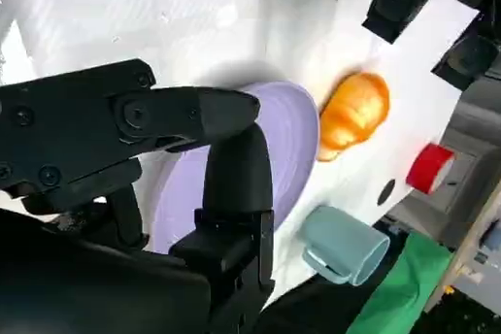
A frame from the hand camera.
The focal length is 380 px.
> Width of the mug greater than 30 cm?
no
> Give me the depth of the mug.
47.7 cm.
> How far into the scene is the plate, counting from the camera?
It's about 37.7 cm away.
